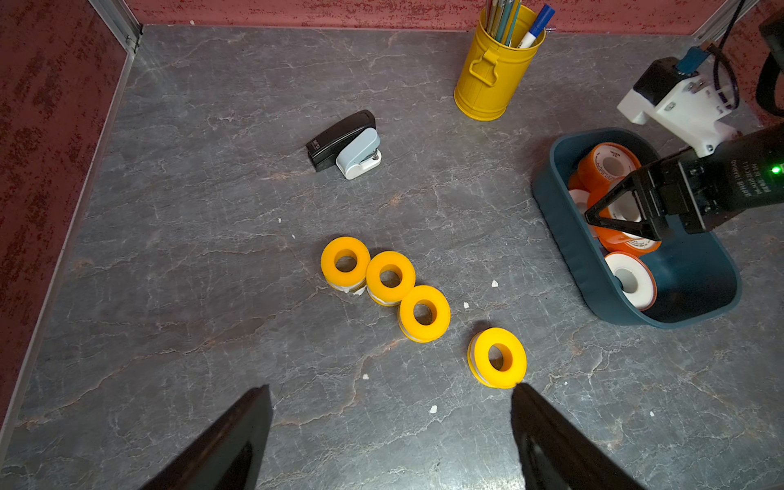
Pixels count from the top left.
Q: Is the gripper opening of 10cm too narrow to fit around the yellow roll located at (423, 295)? Answer yes or no.
A: no
Q: As the camera sees it, how much left or right, up or down, and forward or back does the teal storage box located at (692, 266) need to travel to get to the yellow pen bucket located at (496, 65)? (in centimetres) Positive means left and down and forward.
A: [24.2, -25.2, 2.1]
Q: Left or right: which way does the yellow roll located at (423, 295) travel to reach the teal storage box located at (692, 266) in this shot?
A: right
Q: how far and which way, in camera directions (left/right, up/down, forward/back), is the teal storage box located at (692, 266) from the orange sealing tape roll located at (611, 162)? (in centimetres) Positive means left and down and forward.
A: [-7.6, 13.4, -3.6]
Q: Where is the yellow roll located at (423, 295) vertically in the frame compared to the yellow pen bucket located at (496, 65), up or down?
A: down
